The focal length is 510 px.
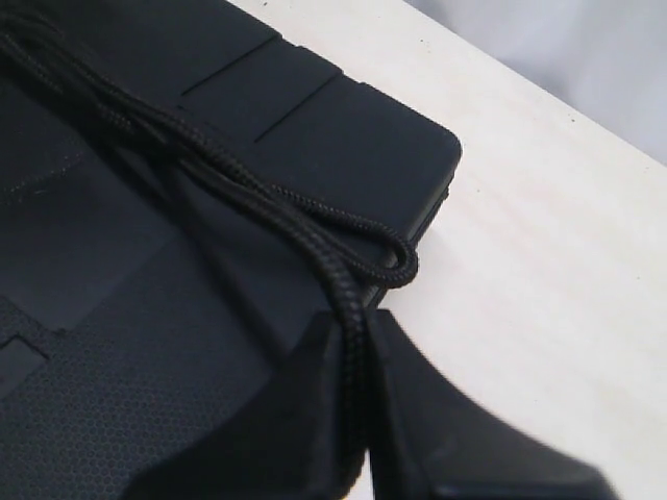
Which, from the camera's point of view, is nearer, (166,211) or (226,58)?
(166,211)

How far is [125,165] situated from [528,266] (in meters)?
0.222

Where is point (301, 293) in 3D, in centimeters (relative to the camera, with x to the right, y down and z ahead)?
(-1.0, 2.1, 16.7)

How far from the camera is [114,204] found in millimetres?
173

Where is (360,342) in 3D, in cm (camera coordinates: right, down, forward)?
(0.6, 2.4, 10.7)

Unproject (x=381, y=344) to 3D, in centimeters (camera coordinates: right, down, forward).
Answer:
(0.9, 2.2, 9.7)

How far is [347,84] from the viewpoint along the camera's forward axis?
244 millimetres

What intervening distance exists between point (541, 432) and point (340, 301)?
16.5cm

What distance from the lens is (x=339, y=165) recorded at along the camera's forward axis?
209mm

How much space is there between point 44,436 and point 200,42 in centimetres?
17.3

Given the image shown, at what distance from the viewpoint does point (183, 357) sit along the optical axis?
148 millimetres

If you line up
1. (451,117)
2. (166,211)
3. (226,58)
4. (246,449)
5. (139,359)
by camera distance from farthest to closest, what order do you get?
(451,117) > (226,58) > (166,211) > (139,359) > (246,449)

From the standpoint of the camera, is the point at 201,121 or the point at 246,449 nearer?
the point at 246,449

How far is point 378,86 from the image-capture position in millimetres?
375

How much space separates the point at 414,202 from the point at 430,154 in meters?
0.032

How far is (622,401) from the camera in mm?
252

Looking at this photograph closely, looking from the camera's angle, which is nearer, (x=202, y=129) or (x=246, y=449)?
(x=246, y=449)

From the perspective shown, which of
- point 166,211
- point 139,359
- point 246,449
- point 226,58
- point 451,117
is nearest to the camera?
point 246,449

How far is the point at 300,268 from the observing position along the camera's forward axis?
0.173 metres

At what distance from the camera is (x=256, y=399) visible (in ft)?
0.259

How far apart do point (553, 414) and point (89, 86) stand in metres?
0.238

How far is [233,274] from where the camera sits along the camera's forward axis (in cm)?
16.7

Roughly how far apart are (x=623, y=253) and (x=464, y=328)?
5.58 inches
